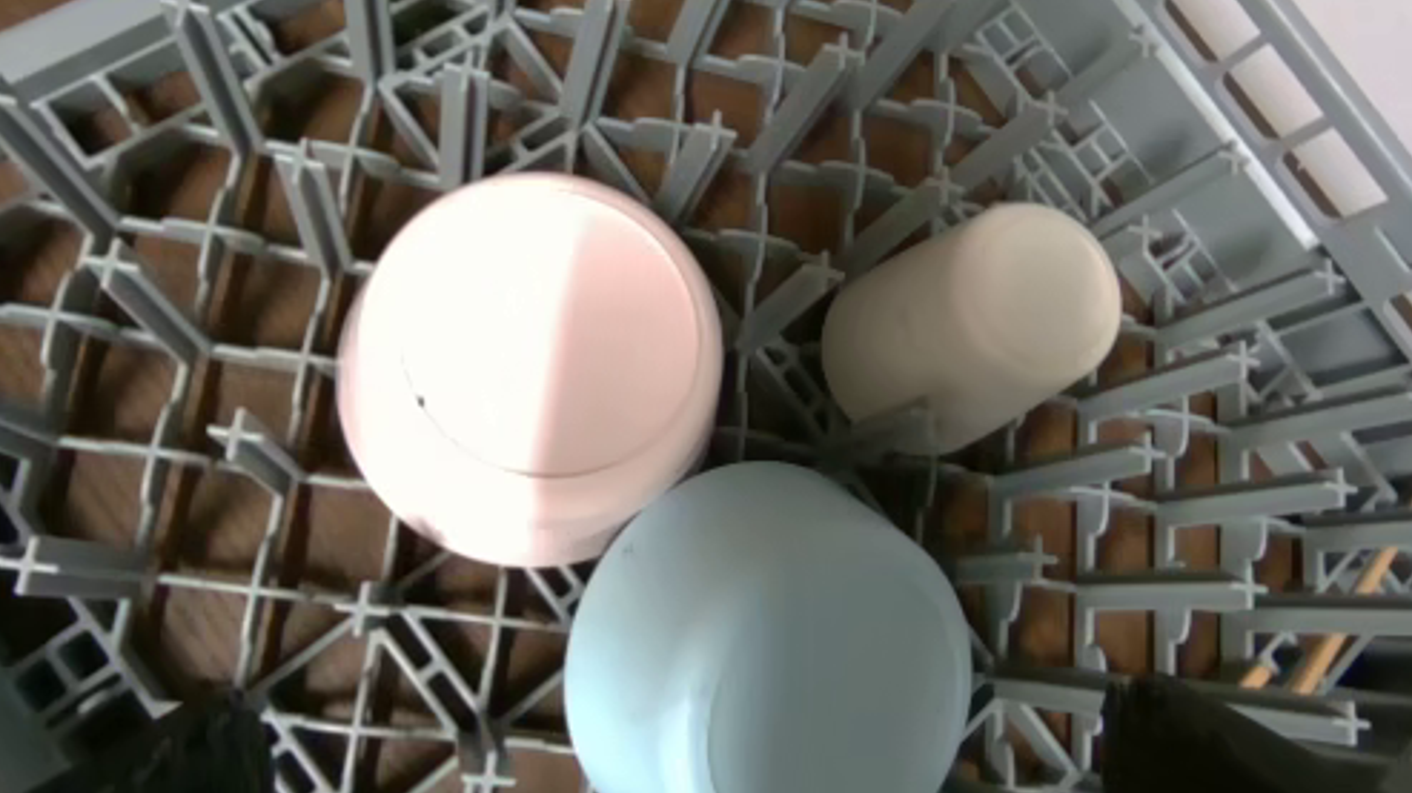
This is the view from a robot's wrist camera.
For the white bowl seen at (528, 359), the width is 11.2 centimetres.
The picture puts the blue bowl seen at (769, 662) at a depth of 23.4 centimetres.
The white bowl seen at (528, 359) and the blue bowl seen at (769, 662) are 10.0 centimetres apart.
